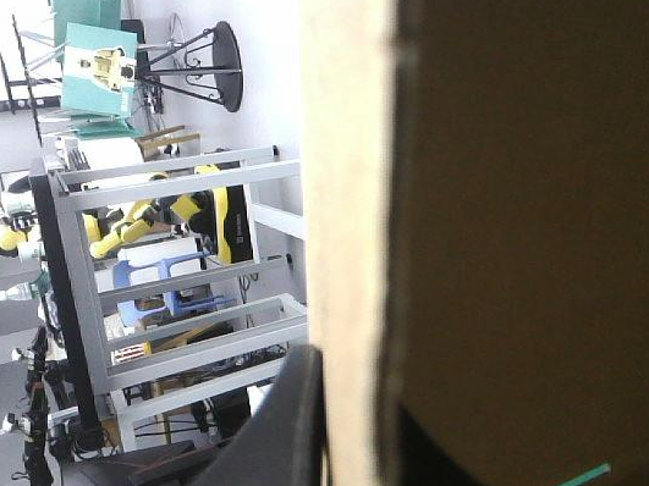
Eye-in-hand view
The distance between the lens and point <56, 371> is 7.1 ft.
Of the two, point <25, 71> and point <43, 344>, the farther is point <25, 71>.
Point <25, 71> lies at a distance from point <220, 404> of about 6.1 ft.
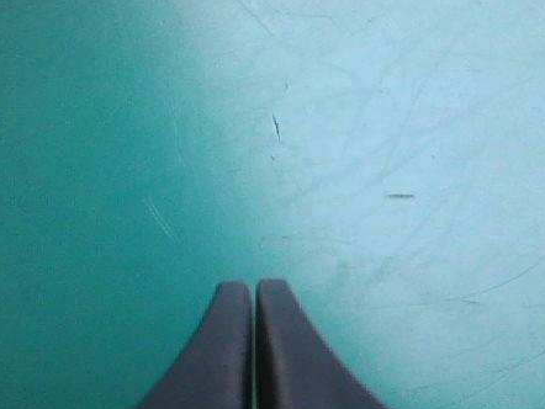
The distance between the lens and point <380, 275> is 0.7 ft.
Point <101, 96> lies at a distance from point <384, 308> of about 0.4 ft.
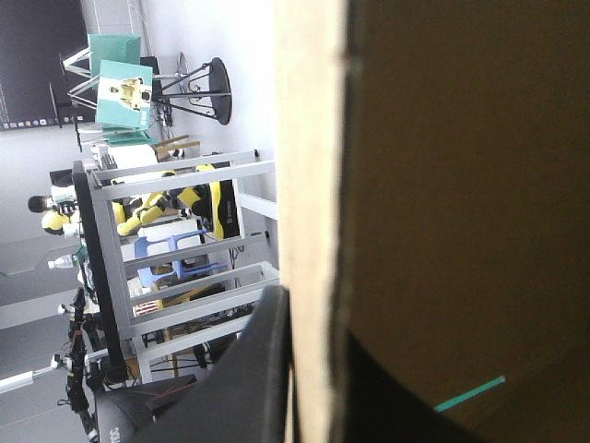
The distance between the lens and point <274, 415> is 0.2 ft.
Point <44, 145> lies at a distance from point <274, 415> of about 16.0 ft.
